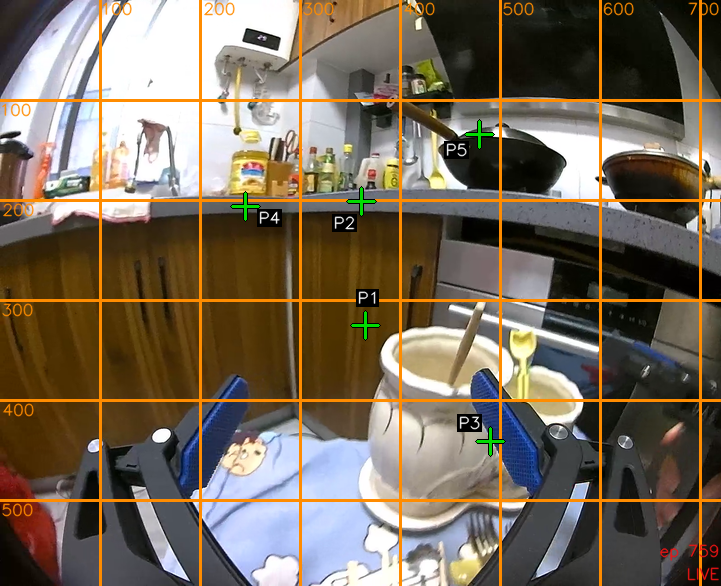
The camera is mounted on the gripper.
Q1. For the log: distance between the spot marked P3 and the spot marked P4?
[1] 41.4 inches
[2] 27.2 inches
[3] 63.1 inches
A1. [2]

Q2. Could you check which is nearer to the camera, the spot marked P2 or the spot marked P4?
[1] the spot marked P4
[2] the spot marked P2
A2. [2]

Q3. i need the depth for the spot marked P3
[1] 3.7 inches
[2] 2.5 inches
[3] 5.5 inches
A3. [3]

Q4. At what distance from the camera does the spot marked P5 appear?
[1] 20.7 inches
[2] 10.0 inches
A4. [1]

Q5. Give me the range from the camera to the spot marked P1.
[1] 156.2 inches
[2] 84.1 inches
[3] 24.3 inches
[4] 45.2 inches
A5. [3]

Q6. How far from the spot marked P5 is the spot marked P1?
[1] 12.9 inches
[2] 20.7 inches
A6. [2]

